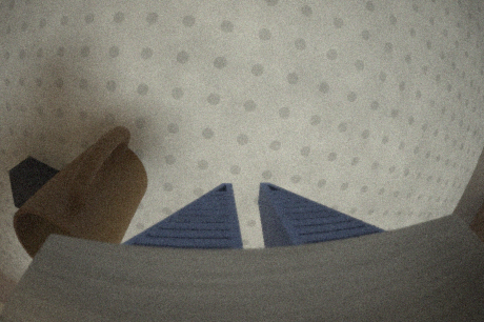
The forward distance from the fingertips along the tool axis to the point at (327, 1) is nine centimetres.
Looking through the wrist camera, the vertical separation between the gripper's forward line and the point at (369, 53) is seven centimetres up.
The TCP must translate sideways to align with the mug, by eight centimetres left.
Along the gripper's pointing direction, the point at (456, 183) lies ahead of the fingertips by nine centimetres.
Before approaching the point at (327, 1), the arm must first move seven centimetres right and ten centimetres up.
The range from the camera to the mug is twelve centimetres.
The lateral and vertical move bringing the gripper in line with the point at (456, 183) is thirty-four centimetres right and seven centimetres down.
